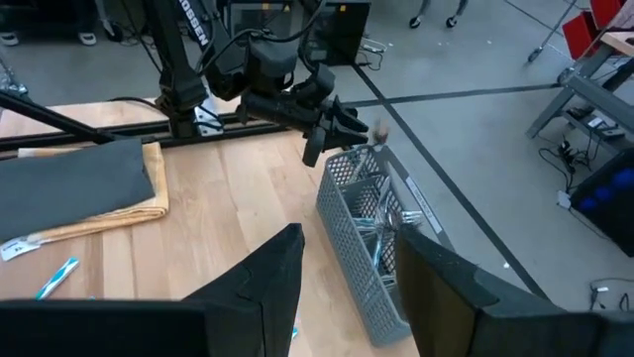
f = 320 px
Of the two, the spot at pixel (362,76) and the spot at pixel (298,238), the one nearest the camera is the spot at pixel (298,238).
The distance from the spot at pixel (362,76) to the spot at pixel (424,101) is 0.57 m.
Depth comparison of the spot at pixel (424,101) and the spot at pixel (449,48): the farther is the spot at pixel (449,48).
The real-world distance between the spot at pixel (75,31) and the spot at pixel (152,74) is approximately 0.68 m.
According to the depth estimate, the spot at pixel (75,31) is 2.27 m from the camera.
